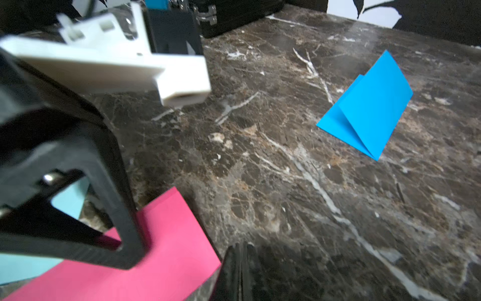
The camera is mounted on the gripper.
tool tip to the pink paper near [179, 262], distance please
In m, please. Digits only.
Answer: 0.041
